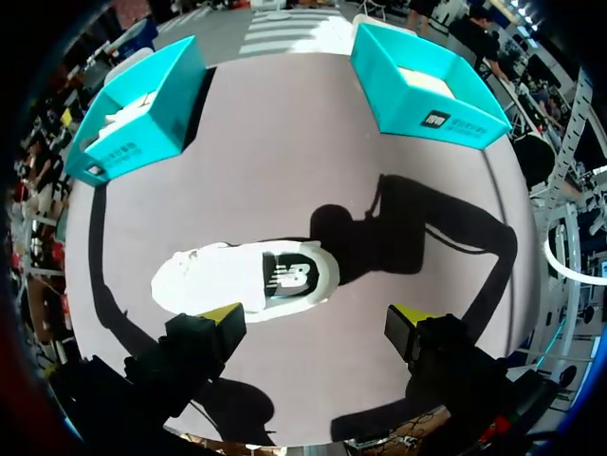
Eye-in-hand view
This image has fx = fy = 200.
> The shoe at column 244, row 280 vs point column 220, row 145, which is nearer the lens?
shoe at column 244, row 280
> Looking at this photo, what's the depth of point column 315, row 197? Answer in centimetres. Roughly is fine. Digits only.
33
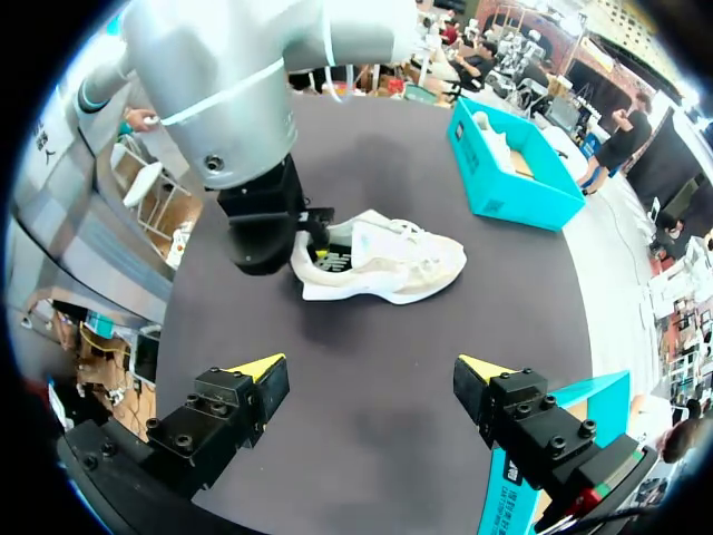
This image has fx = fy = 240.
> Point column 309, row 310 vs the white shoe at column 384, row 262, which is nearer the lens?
white shoe at column 384, row 262
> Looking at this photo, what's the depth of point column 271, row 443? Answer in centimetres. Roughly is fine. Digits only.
28
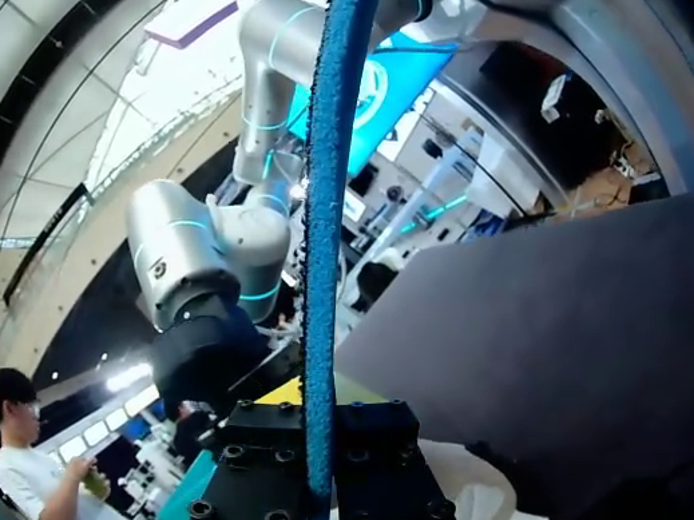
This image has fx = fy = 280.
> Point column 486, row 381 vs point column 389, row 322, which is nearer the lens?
point column 486, row 381
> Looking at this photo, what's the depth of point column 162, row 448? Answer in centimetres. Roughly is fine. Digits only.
361
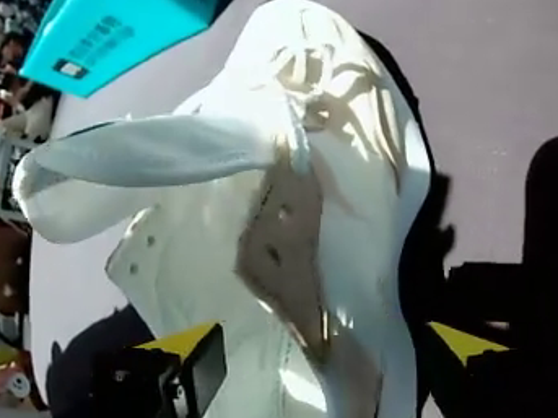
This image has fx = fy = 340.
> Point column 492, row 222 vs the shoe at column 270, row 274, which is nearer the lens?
shoe at column 270, row 274
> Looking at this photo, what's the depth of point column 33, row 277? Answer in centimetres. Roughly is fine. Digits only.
61
